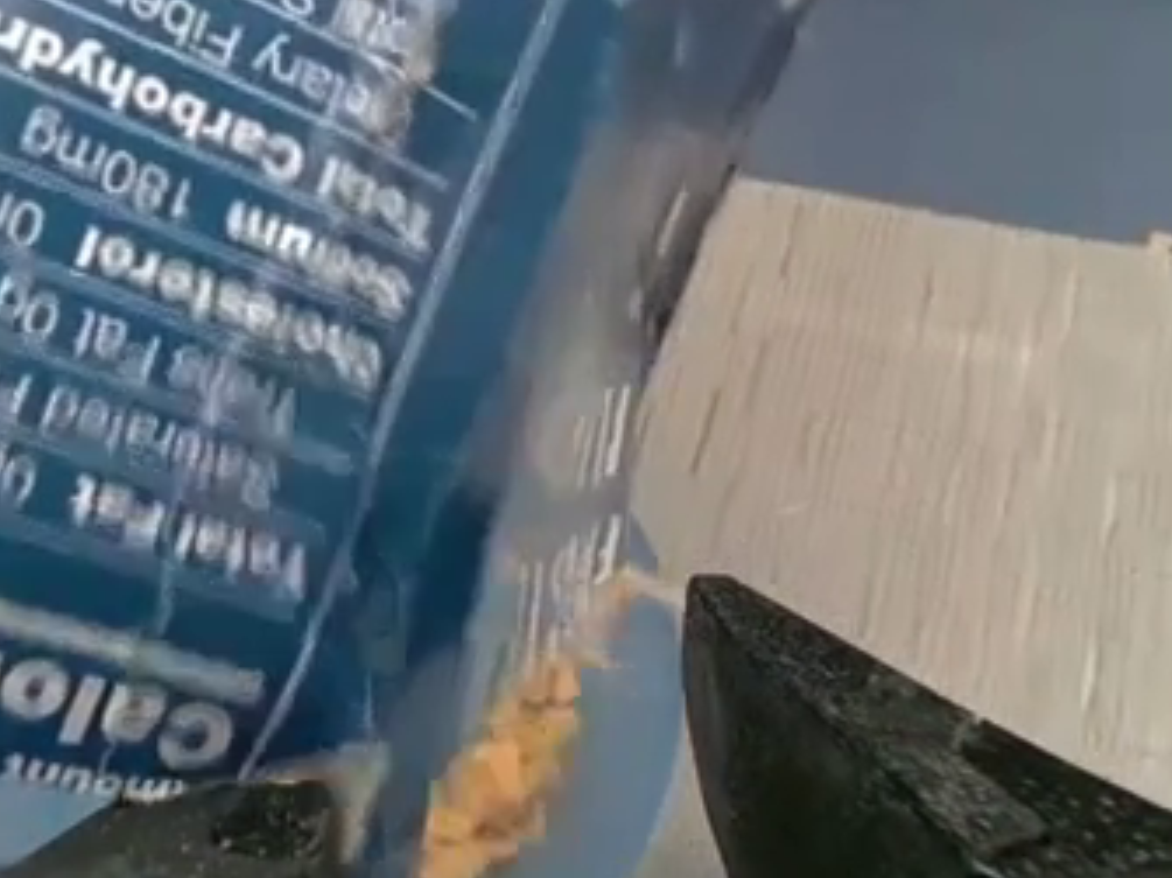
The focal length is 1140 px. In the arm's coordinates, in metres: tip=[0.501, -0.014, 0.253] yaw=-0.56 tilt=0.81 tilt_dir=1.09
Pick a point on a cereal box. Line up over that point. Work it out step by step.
Cereal box: at (148, 288)
Where the gripper would land: (577, 865)
Gap right in the image ≈ -0.027 m
Gap up in the image ≈ 0.010 m
Image right, in the arm's axes = (cos(yaw), sin(yaw)) = (cos(-0.56), sin(-0.56)) = (0.847, -0.531)
Image up, in the arm's axes = (-sin(yaw), cos(yaw)) = (0.531, 0.847)
Move = gap right × image right + gap up × image up = -0.027 × (0.847, -0.531) + 0.010 × (0.531, 0.847) = (-0.018, 0.023) m
New position = tip + move = (0.501, -0.014) + (-0.018, 0.023) = (0.483, 0.009) m
Length of the move = √((-0.018)² + 0.023²) = 0.029 m
Lined up already (within 0.02 m)? 0.029 ≥ 0.02, so no
